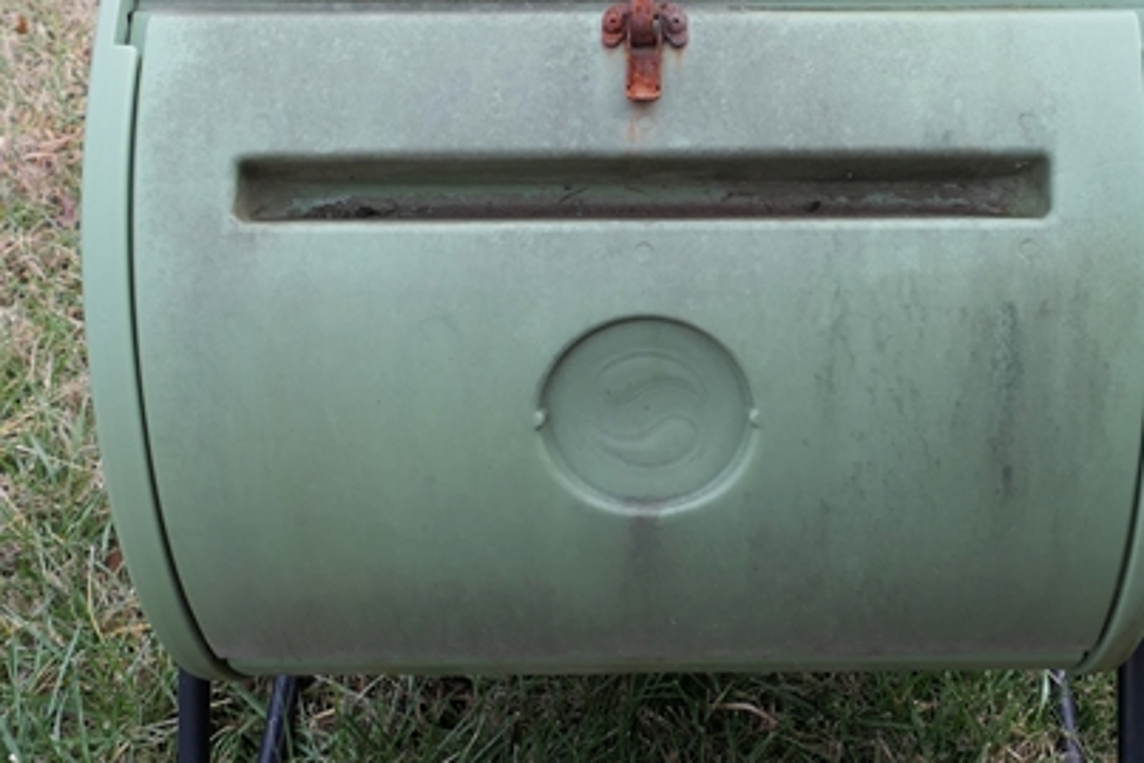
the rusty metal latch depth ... 147 cm
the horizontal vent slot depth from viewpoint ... 151 cm
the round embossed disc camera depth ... 151 cm
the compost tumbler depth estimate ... 147 cm
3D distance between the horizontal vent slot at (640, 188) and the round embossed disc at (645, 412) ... 14 cm
